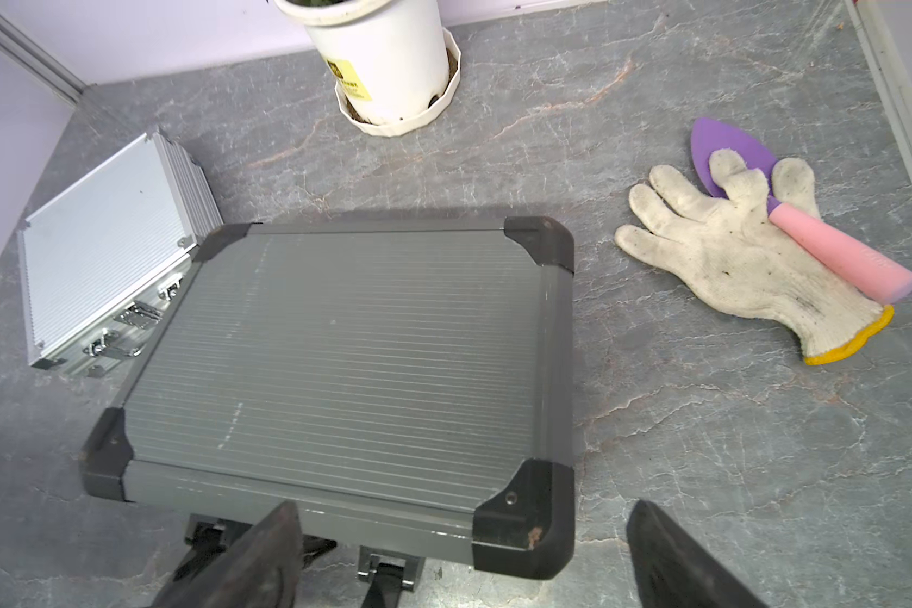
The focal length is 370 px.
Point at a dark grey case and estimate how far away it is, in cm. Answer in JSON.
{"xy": [353, 370], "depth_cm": 25.1}
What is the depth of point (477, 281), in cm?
26.3
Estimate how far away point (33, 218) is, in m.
0.444
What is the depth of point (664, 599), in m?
0.080
